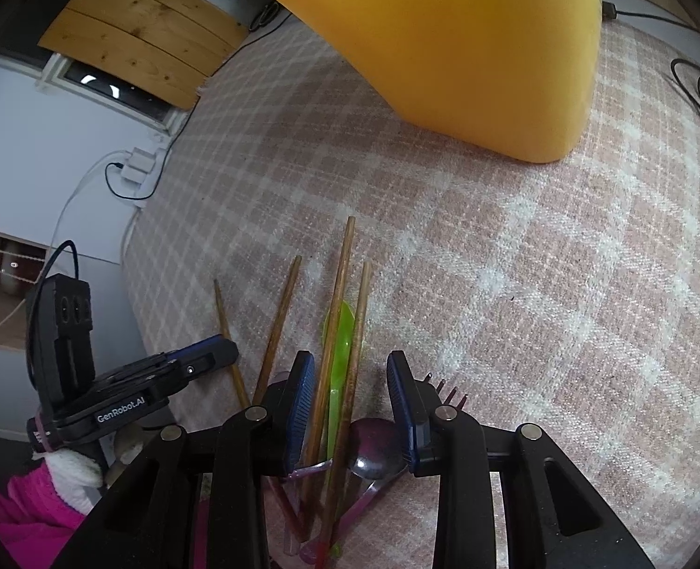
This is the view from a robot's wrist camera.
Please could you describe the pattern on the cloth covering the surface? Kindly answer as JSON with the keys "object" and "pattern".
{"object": "cloth", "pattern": "plaid"}
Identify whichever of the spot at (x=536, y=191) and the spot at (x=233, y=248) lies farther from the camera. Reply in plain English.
The spot at (x=233, y=248) lies farther out.
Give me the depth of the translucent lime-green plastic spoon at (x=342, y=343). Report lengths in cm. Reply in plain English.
About 14.9cm.
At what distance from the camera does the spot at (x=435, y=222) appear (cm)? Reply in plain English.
Depth: 14.0cm.
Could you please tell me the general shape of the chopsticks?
Long, thin and tapered
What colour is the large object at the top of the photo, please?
The large object at the top is yellow-orange.
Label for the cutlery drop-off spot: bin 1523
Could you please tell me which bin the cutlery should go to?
Bin 1523
